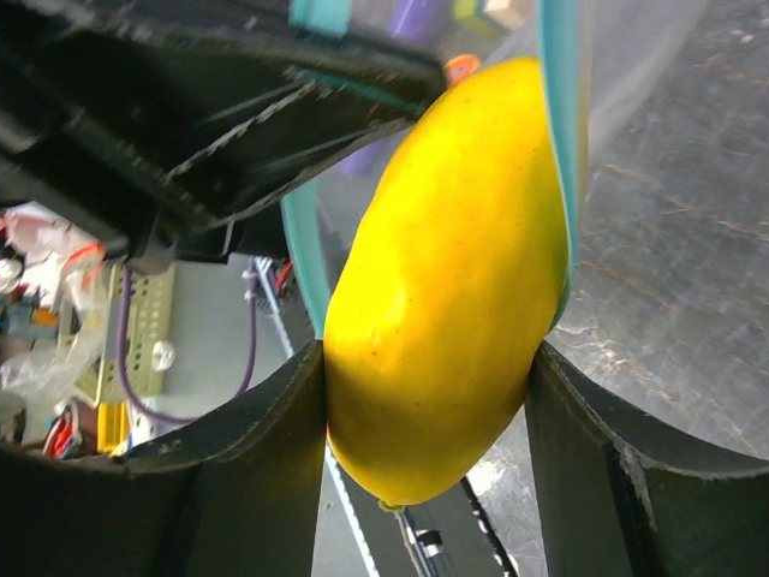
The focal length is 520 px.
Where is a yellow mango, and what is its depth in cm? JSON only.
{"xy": [443, 303], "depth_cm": 11.1}
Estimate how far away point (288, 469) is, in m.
0.095
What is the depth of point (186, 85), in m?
0.133
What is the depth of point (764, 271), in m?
0.234
